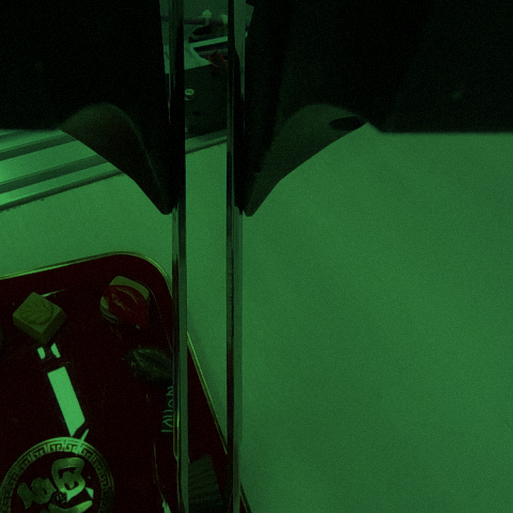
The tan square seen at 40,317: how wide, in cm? 2.5 cm.
